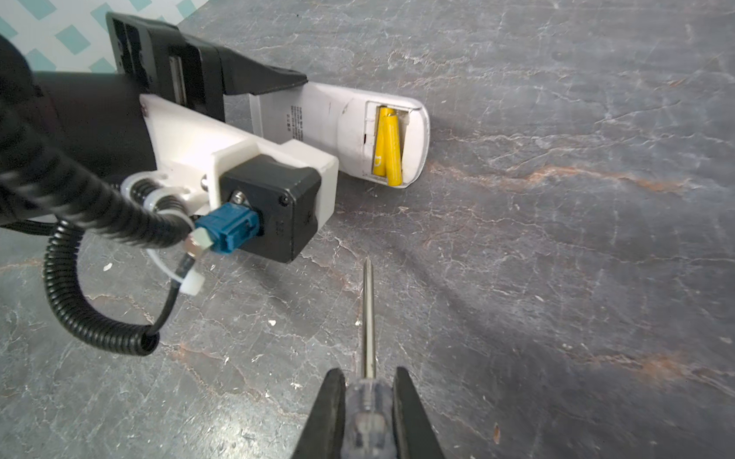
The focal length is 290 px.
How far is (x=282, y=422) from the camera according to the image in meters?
0.165

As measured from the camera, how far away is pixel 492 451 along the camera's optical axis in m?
0.138

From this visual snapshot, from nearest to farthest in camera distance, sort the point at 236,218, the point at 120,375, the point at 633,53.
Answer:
the point at 236,218
the point at 120,375
the point at 633,53

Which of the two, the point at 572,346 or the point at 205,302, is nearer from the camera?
the point at 572,346

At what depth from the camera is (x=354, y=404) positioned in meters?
0.078

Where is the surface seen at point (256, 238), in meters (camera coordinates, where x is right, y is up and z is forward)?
(-0.042, -0.003, 0.113)

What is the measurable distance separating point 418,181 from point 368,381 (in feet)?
0.509

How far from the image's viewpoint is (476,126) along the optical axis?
22.7 cm

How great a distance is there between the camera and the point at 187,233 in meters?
0.100

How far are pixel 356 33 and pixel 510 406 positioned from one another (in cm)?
35.6

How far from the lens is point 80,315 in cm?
11.4

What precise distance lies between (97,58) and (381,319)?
2.101 feet

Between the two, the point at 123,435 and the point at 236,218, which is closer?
the point at 236,218

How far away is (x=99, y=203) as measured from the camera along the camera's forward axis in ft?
0.234

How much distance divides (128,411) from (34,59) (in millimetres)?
555

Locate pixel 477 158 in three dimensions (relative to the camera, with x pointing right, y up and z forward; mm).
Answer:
(81, 49, 214)

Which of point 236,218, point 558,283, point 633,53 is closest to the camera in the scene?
point 236,218

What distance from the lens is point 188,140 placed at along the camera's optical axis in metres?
0.128

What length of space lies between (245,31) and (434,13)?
26.2 centimetres

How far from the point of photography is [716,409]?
4.97 inches

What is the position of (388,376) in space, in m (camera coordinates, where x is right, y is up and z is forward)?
(0.011, -0.075, 0.162)

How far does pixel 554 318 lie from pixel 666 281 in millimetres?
59
